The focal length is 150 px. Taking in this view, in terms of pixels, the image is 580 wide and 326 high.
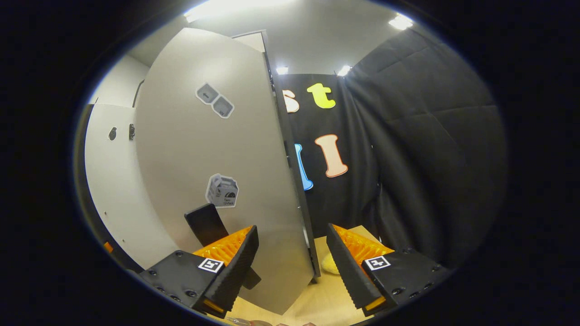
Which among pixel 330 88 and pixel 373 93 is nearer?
pixel 373 93

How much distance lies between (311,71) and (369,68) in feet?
1.96

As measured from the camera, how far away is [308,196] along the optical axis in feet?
3.02

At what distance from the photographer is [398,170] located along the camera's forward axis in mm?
725

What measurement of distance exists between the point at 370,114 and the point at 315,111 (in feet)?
1.35

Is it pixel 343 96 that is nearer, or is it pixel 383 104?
pixel 383 104

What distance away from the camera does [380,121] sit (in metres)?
0.79

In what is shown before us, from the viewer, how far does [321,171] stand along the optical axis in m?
0.94

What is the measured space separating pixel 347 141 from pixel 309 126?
0.32 metres

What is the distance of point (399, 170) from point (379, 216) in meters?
0.45

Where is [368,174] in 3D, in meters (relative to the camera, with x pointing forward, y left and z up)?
(0.942, -0.571, -0.070)

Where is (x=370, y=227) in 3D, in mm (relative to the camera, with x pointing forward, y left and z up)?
(958, -660, -572)

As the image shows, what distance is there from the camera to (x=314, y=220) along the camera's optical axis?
932 mm

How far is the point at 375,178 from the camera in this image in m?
0.94

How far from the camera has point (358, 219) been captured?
3.184ft

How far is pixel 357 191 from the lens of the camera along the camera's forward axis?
3.167ft

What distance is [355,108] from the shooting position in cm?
98.1

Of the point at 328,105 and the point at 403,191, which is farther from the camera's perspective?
the point at 328,105

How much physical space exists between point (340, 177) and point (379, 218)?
50.5 cm

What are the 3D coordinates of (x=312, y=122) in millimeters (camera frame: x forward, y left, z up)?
(958, -154, 354)

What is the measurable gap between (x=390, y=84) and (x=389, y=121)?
0.28 metres
